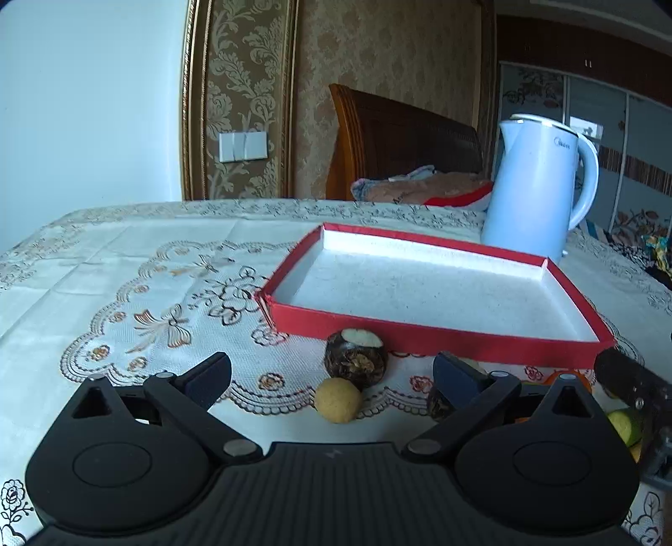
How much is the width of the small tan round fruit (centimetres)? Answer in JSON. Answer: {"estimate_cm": 2.9}
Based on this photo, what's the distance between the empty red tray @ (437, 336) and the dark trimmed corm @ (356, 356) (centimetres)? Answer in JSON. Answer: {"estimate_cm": 6.9}
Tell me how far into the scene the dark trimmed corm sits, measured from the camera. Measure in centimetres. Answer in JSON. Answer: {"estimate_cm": 19.1}
